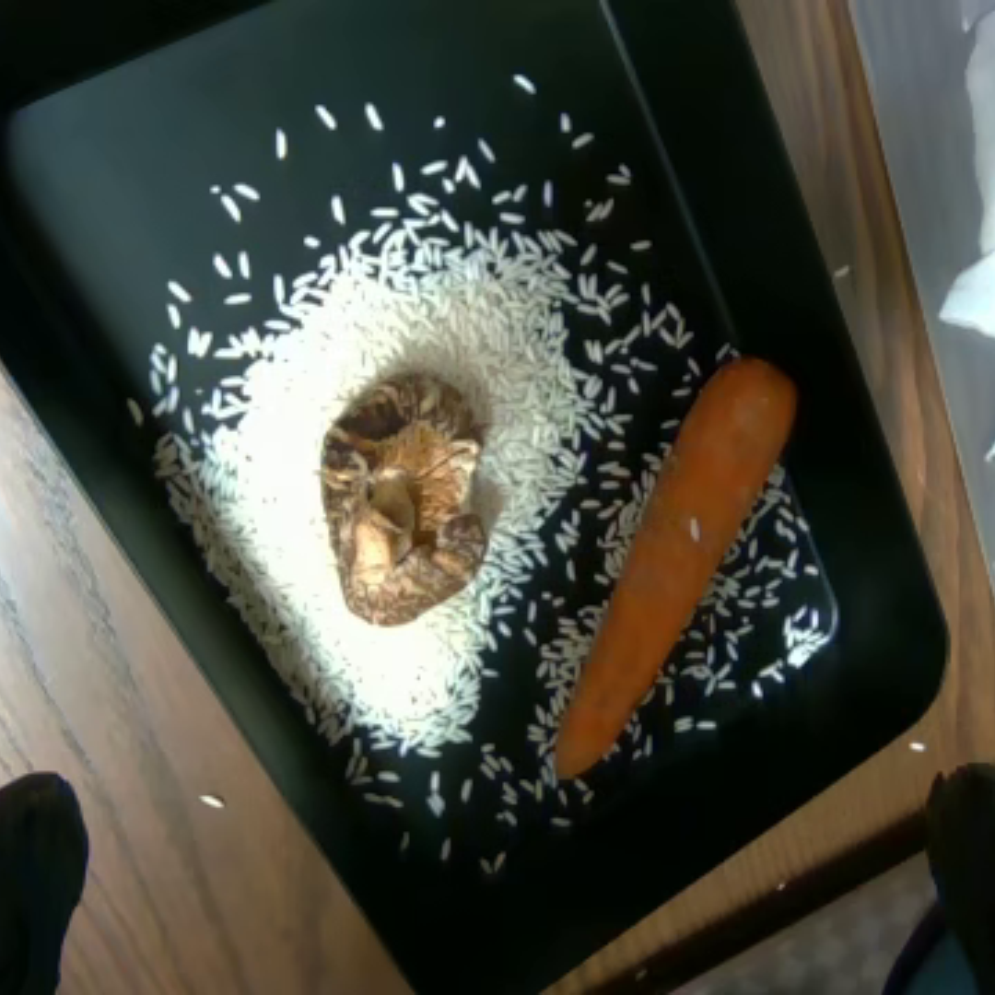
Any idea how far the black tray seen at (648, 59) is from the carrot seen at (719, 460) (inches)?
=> 4.4 inches
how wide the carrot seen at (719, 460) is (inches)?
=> 0.9 inches
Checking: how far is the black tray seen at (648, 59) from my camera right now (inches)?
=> 9.6 inches
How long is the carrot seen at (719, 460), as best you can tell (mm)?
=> 134 millimeters
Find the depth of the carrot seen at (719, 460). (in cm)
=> 25.2 centimeters
